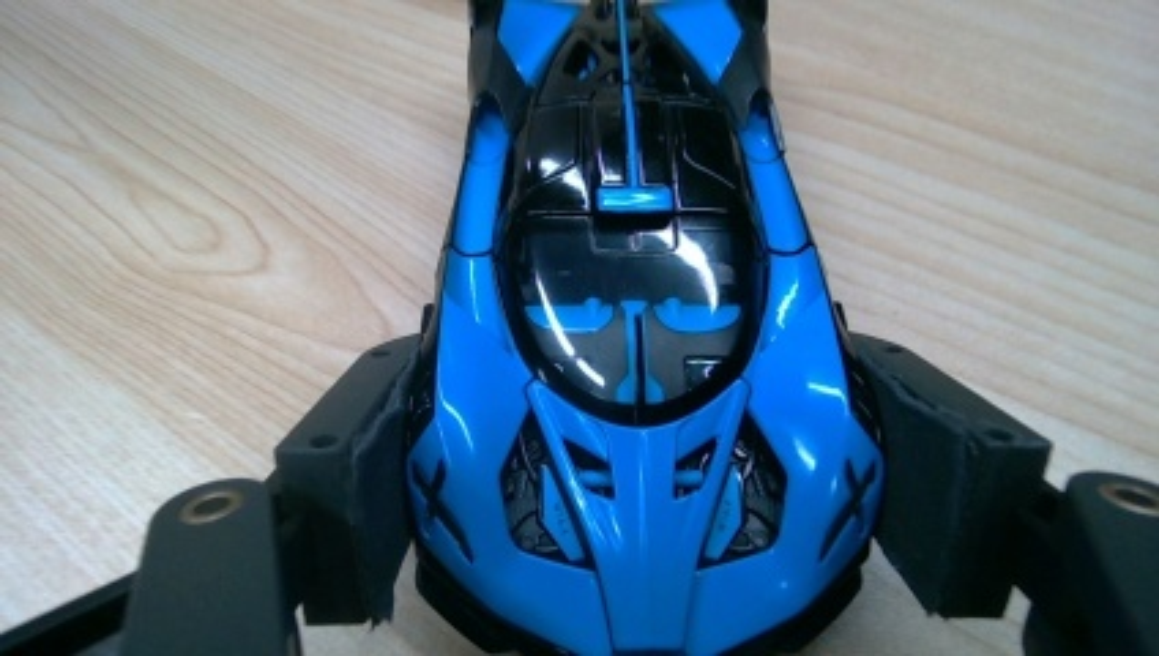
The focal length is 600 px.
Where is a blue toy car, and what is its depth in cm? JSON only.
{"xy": [646, 476], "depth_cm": 6.7}
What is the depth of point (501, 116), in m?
0.09
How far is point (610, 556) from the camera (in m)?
0.06
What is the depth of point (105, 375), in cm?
11.7
